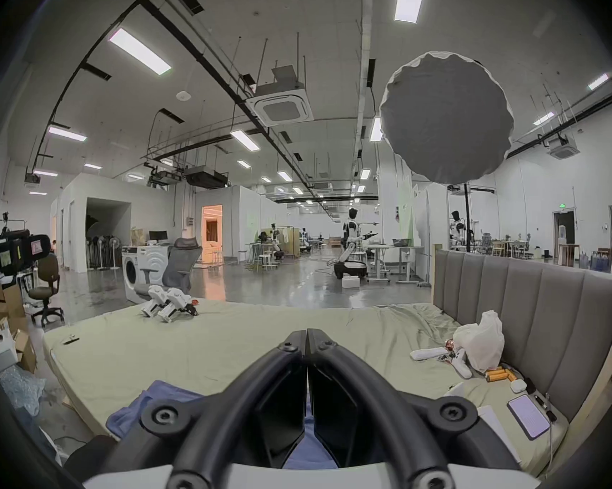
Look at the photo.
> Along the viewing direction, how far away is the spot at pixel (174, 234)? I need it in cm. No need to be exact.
About 698 cm.
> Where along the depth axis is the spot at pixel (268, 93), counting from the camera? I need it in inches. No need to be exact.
About 109 in.
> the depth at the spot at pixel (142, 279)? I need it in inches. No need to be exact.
About 84 in.
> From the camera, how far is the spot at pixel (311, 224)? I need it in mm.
About 7719 mm.
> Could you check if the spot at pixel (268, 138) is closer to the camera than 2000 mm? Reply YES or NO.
NO.
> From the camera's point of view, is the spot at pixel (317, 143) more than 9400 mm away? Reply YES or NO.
NO.
